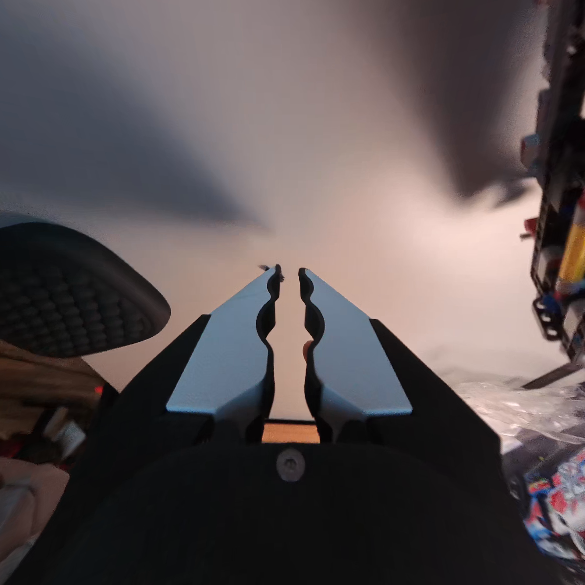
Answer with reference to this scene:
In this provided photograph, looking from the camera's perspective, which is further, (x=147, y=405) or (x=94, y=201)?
(x=94, y=201)

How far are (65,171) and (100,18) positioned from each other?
0.08m

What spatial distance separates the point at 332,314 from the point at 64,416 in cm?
354.3

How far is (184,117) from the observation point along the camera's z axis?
4.65 inches

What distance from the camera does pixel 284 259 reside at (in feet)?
0.60

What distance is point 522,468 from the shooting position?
367mm

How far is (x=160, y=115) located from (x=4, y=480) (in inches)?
8.97

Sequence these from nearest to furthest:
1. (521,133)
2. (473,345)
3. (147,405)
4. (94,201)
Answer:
(147,405) → (521,133) → (94,201) → (473,345)

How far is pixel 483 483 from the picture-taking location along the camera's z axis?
5.0 cm

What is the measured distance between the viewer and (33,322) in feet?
0.69

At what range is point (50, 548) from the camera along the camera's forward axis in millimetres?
42

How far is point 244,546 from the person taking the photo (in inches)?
1.57

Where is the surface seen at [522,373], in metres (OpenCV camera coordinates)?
(0.293, 0.103, 0.314)

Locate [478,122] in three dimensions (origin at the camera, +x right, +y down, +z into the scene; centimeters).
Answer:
(8.9, -8.1, 11.8)

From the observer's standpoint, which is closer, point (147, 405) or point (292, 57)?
point (147, 405)

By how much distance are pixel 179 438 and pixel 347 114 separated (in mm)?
142

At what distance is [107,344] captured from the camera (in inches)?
9.31

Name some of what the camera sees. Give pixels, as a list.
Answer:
- pin [264,267]
- model [563,253]
